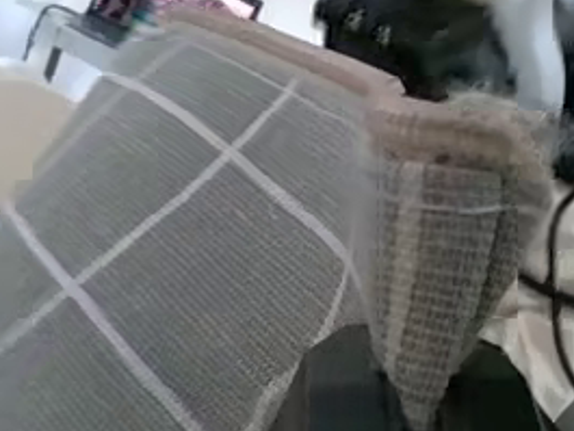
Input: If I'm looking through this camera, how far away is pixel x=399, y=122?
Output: approx. 7.1 cm
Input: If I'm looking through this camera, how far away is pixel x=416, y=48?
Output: approx. 20.0 cm
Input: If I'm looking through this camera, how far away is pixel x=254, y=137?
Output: approx. 16.4 cm
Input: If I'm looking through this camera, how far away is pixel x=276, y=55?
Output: approx. 18.2 cm
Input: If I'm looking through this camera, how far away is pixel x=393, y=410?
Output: approx. 7.2 cm
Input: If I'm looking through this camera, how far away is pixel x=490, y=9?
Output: approx. 20.3 cm
